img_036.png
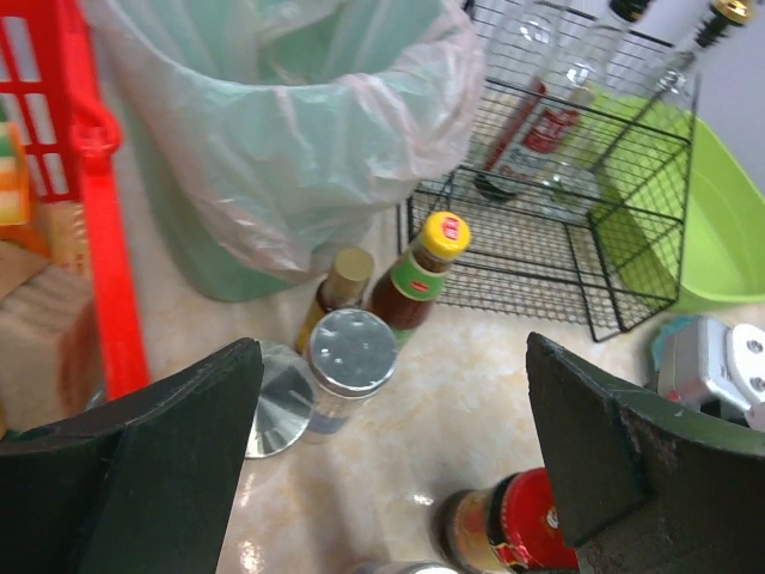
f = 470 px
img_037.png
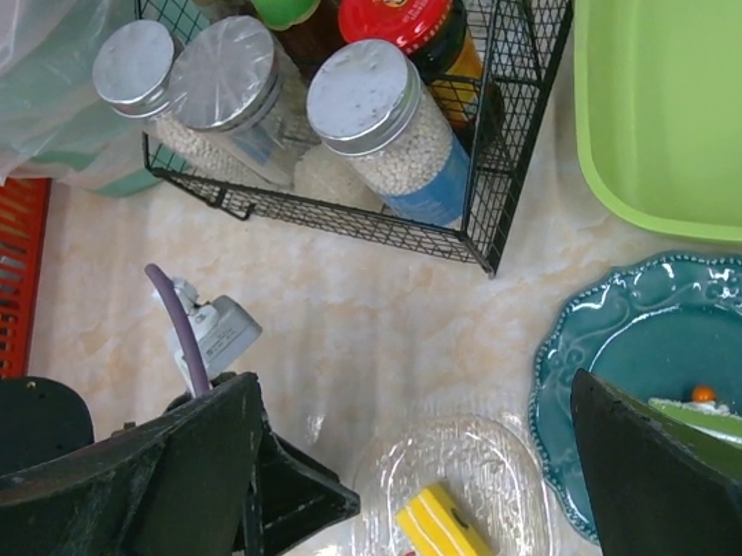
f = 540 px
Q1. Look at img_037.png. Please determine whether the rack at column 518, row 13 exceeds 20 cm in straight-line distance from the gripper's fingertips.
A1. Yep

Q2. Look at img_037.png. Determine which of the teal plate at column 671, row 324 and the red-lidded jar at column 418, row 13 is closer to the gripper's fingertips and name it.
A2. The red-lidded jar

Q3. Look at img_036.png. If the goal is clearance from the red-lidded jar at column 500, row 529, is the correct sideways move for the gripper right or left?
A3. Left

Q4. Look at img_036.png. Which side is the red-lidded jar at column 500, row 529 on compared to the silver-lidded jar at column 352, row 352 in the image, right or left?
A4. Right

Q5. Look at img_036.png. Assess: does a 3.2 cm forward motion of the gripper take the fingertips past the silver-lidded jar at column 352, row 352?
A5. Nope

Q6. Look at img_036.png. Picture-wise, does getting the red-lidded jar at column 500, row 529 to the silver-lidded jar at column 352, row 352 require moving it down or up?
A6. Up

